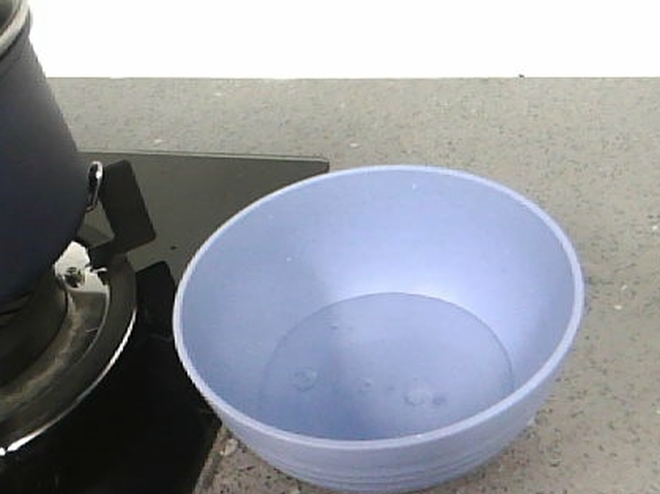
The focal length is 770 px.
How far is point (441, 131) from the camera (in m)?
0.470
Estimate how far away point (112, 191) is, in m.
0.375
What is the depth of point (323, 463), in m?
0.243
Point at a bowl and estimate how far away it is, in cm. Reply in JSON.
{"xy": [378, 318], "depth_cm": 34.7}
